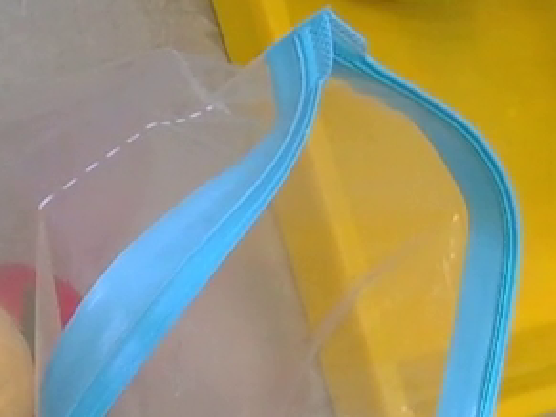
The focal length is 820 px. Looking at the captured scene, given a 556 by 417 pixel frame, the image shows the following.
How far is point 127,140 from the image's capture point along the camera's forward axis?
0.390 metres

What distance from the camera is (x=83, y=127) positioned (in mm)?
382

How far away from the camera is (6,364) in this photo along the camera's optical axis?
0.199 meters

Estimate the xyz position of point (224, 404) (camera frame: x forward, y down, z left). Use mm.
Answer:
(367, 88, 24)

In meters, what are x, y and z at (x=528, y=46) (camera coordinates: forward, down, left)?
(0.525, -0.090, -0.138)

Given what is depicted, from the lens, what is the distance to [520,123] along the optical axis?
1.654 ft

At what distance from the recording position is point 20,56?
1.240 feet

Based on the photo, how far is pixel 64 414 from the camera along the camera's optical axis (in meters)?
0.109

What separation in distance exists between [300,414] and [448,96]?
201mm

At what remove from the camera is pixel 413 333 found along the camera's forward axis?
37.4cm

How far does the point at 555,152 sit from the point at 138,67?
246 mm

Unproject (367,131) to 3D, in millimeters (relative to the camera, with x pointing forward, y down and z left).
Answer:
(455, -39, -43)

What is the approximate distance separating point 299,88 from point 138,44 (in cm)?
28.1

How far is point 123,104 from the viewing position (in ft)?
1.296

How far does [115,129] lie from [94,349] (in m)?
0.288

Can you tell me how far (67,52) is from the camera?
0.390 metres

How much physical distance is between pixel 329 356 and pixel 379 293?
0.037 m

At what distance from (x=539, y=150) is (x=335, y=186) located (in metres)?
0.191
